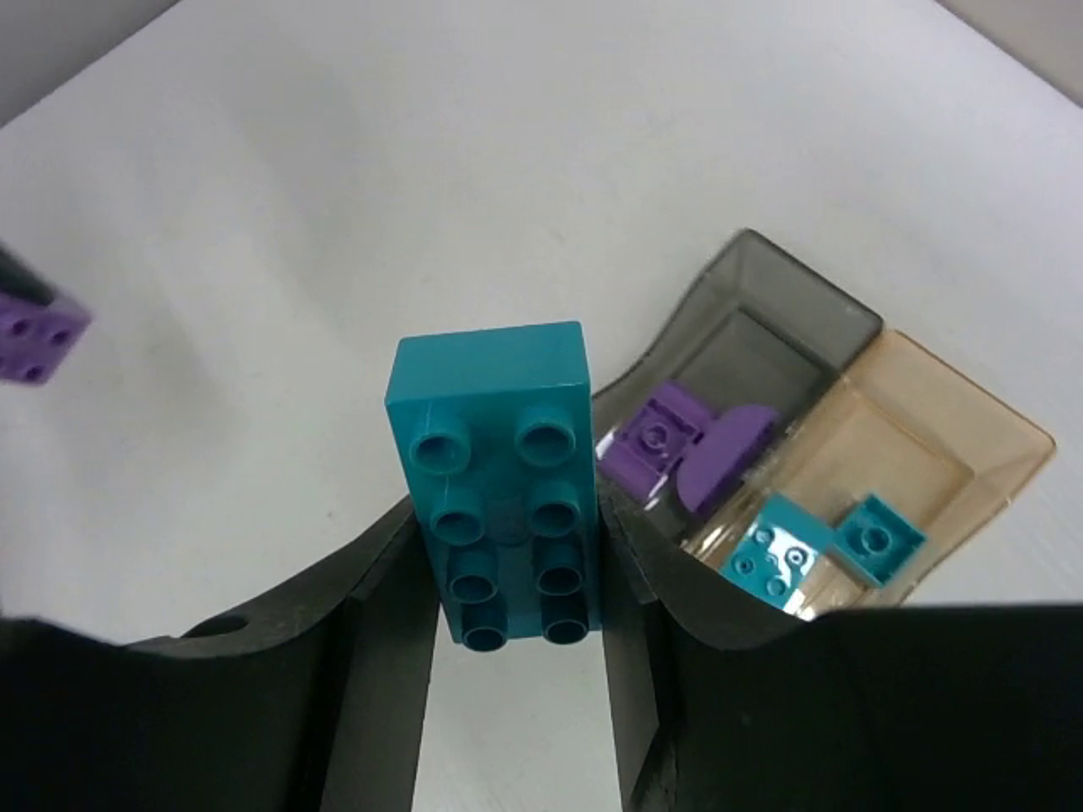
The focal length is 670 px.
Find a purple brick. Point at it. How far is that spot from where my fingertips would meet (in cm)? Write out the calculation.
Where the fingertips would meet: pixel (521, 497), depth ~ 14.9 cm
Purple brick: pixel (645, 452), depth ~ 34.0 cm
Ahead = object depth - fingertip depth = 34.0 - 14.9 = 19.1 cm
Right of the fingertips ~ 5.6 cm
Down from the fingertips ~ 0.2 cm
Straight-line distance = sqrt(ahead**2 + right**2 + down**2) = sqrt(19.1**2 + 5.6**2 + 0.2**2) = 19.9 cm
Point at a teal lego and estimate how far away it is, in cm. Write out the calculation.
Position in the image: (486, 405)
Edge pixels: (412, 497), (592, 480)
Size in pixels = sqrt((592 - 412)**2 + (497 - 480)**2) = 181 px
Real size ~ 3.1 cm
Distance = focal length * real size / size in pixels = 670 * 3.1 / 181 = 11.5 cm
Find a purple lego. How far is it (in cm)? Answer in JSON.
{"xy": [39, 334], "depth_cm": 23.6}
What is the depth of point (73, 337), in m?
0.246
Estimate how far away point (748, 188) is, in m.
0.393
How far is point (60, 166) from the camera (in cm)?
52.2
